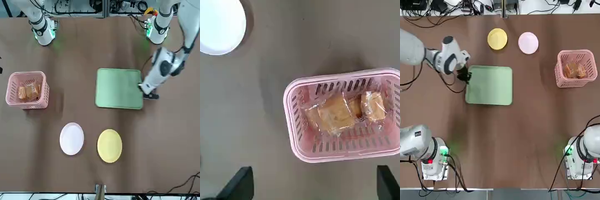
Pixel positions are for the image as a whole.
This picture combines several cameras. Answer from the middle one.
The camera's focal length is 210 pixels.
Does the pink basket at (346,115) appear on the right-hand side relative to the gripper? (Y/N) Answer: Y
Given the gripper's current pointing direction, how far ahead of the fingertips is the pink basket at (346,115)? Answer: 0.340 m
